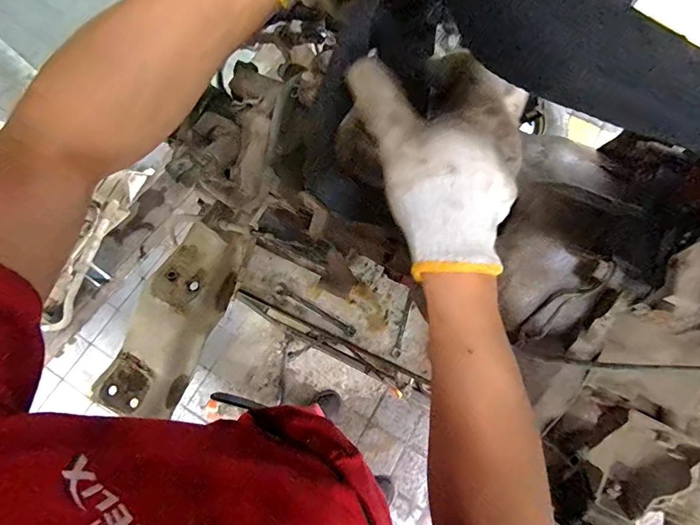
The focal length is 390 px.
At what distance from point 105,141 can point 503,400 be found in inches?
13.56

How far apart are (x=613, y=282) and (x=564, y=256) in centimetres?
4.2

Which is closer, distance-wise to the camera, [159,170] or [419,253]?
[419,253]

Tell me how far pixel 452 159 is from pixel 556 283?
176mm

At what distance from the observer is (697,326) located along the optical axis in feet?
1.105

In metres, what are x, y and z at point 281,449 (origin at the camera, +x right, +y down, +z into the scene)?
(-0.080, 0.221, 0.467)

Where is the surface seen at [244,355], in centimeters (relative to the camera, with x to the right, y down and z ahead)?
(-41.6, 36.7, 156.2)

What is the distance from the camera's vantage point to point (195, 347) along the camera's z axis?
0.633 m

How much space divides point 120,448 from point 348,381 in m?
1.274

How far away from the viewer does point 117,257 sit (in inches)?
67.05

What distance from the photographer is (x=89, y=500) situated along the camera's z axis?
8.70 inches

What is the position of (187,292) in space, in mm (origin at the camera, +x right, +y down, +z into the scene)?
(-251, 47, 612)

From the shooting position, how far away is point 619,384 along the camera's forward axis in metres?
0.416

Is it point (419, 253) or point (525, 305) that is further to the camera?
point (525, 305)

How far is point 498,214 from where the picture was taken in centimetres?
25.3

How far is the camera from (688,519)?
0.484 metres

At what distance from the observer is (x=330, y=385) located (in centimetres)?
149.4

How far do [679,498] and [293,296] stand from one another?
2.026ft

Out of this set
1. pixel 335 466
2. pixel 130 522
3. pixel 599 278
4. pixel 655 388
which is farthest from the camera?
pixel 335 466

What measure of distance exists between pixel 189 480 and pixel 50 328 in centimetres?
162.1

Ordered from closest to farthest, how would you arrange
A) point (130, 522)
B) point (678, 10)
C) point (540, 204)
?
point (130, 522), point (540, 204), point (678, 10)

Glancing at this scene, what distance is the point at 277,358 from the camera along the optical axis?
1534mm

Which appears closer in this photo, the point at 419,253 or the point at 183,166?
the point at 419,253
